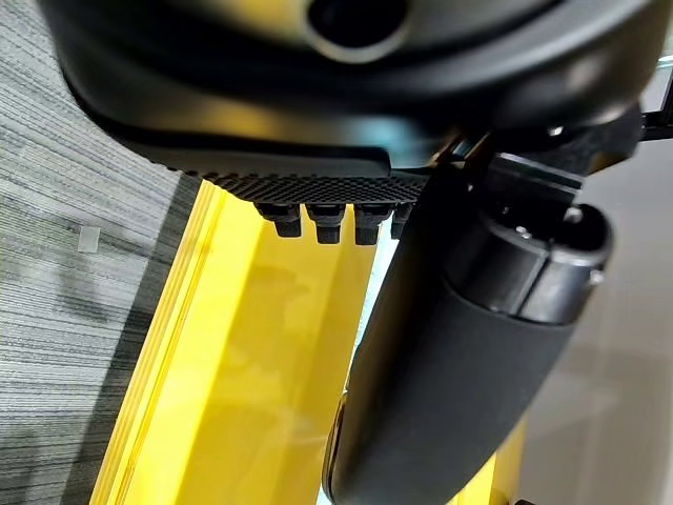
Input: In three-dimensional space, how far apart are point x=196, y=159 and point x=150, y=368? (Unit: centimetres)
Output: 47.4
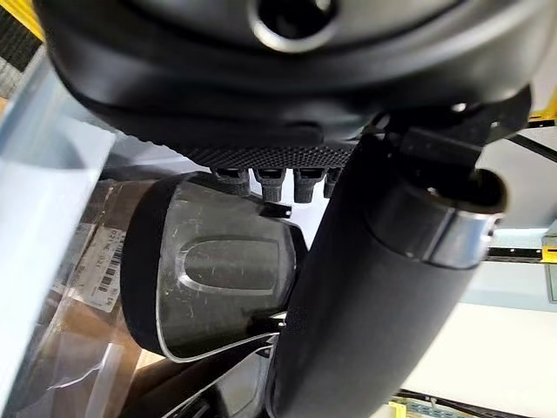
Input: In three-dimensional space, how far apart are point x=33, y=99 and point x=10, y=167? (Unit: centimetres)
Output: 4.2
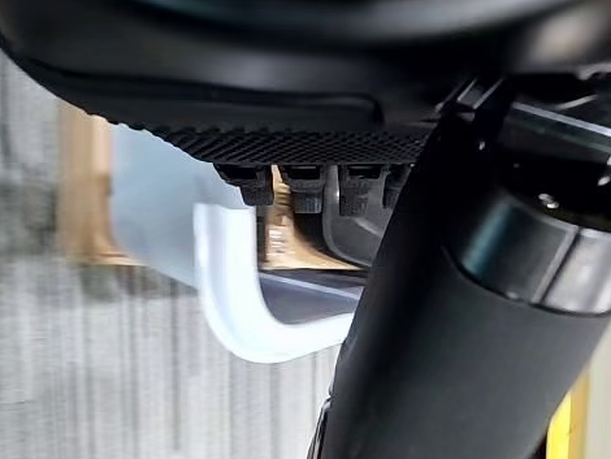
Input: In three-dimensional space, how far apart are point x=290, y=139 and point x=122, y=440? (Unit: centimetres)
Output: 74.1
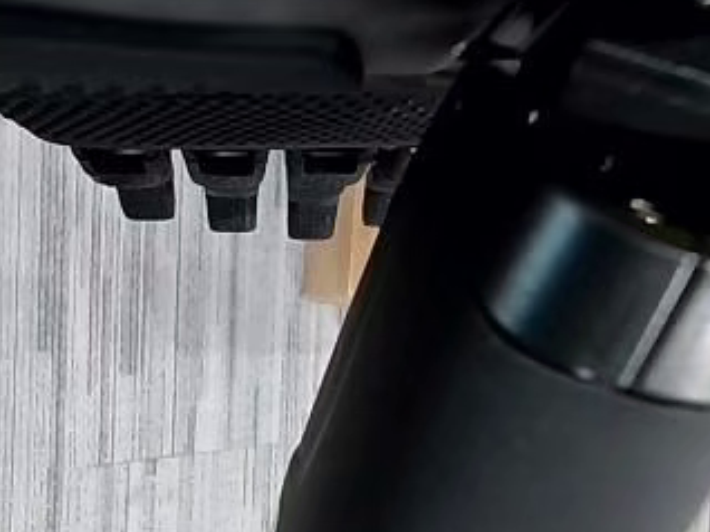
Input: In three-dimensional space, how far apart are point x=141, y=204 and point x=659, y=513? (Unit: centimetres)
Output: 11.4
